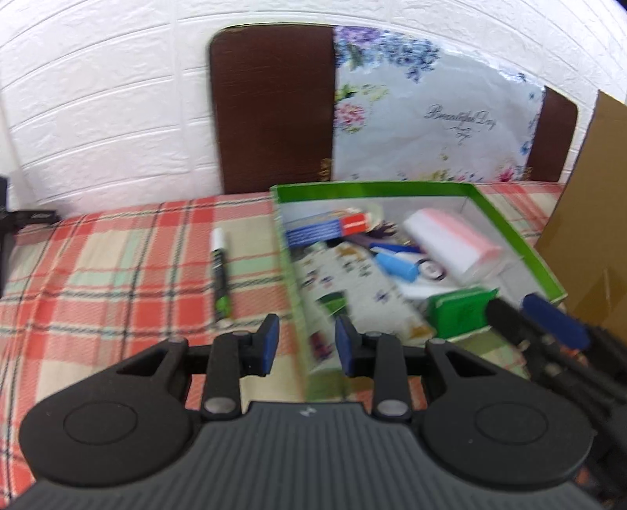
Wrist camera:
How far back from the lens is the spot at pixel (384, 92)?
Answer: Depth: 37.4 centimeters.
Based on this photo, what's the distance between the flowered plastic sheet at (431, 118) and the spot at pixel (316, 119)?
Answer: Around 19.8 centimeters, point to point.
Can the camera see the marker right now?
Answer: yes
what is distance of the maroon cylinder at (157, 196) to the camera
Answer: This image doesn't seem to have a maroon cylinder in it.
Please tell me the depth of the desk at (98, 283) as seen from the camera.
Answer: Roughly 29.0 centimeters.
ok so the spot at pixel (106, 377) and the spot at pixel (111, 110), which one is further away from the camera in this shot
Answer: It would be the spot at pixel (111, 110).
